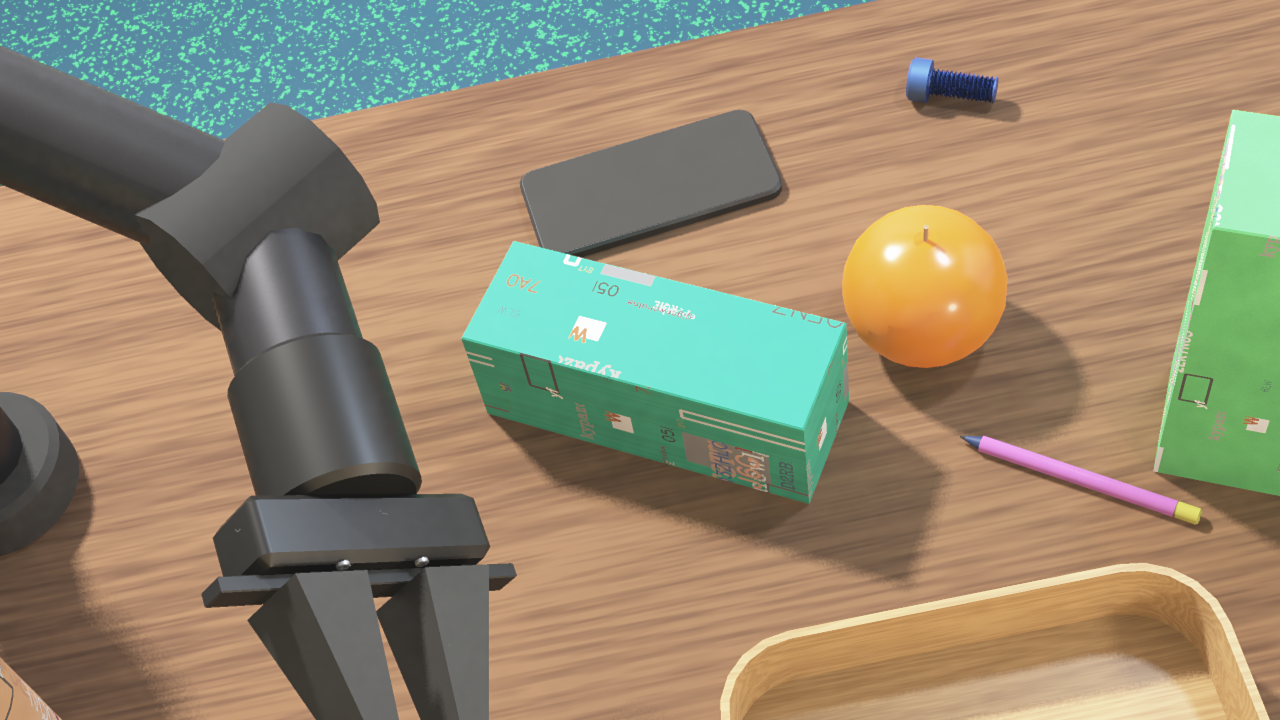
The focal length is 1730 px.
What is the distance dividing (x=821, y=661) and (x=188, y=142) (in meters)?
0.365

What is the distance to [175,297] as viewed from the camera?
98.8 centimetres

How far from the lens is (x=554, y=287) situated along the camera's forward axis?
87.0cm

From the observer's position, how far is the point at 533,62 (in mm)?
2228

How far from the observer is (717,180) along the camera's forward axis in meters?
0.979

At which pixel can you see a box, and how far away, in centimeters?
(661, 369), 83.4 centimeters

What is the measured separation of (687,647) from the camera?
0.827 m

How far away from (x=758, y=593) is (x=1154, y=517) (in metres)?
0.195

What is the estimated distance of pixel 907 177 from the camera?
0.975 meters

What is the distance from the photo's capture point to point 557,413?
886 millimetres

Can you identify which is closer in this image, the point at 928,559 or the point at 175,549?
the point at 928,559

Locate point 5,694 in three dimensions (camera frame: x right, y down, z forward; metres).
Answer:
(-0.276, 0.146, 0.751)

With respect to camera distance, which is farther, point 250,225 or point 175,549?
point 175,549

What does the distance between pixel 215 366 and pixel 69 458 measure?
9.4 cm

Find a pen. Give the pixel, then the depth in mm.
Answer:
[1086,478], 844 mm

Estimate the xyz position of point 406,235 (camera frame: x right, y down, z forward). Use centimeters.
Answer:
(-13.5, -7.2, 99.4)

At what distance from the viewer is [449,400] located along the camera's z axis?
925 millimetres

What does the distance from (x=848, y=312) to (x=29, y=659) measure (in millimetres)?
448

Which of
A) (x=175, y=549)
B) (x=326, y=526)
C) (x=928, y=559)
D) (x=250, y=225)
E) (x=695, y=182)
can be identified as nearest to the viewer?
(x=326, y=526)
